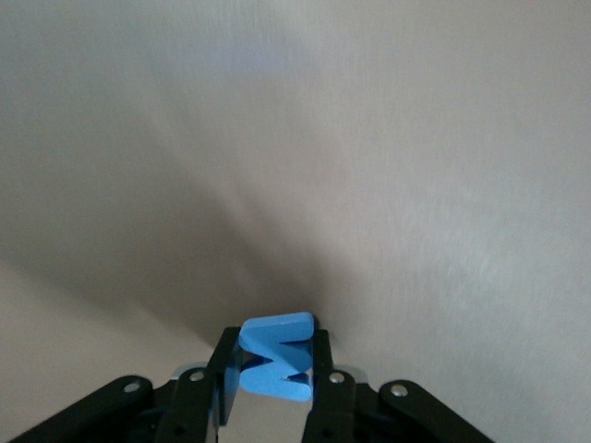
Give me the depth of point (77, 345). I need it in centimetres. Round it. Number only.
17
For this image, determine the depth of the bright blue zigzag letter at (278, 337). I need it in centimetres. Round it. Number only.
15
Who is nearer to the camera, point (221, 402) or point (435, 311)?
point (221, 402)
How far away does point (364, 240) sit from the point where this was shot? I need it in centimetres. Round it. Number only.
15
Depth of point (282, 113) from the viewer? I need it in centimetres. Round it. Number only.
14
What is the Euclidean distance between point (435, 311) and the bright blue zigzag letter at (278, 337)? I need it in centimetres. Round it. Number only.
7
Between point (221, 402) and point (364, 240), what's the distance? I need it in centimetres. Round it. Number only.
8
Camera-to-point (295, 304) range? I need it in centimetres. Round it. Number only.
16
